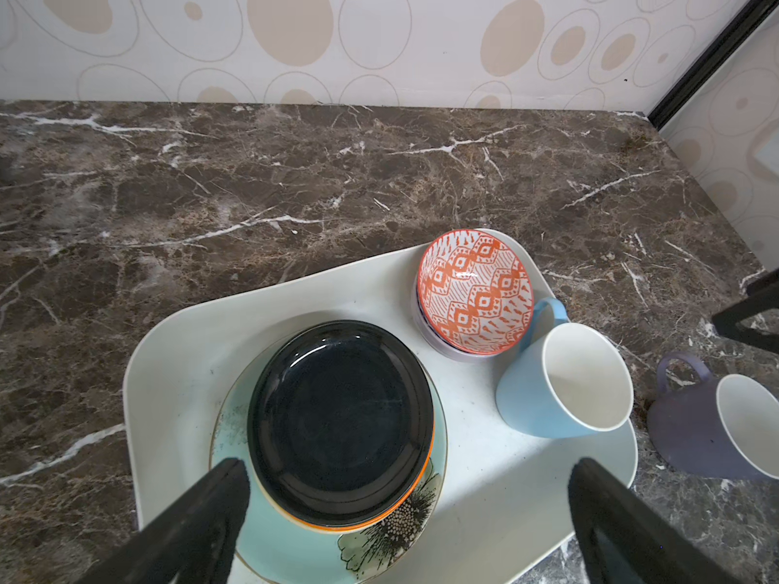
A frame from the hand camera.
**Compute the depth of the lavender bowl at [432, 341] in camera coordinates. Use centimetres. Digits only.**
30.8

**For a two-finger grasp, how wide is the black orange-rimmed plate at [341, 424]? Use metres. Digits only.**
0.150

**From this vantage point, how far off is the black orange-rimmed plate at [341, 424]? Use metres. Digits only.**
0.279

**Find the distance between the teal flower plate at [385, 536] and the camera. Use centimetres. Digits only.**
26.6

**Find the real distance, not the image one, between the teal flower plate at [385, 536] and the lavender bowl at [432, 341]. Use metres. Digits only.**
0.153

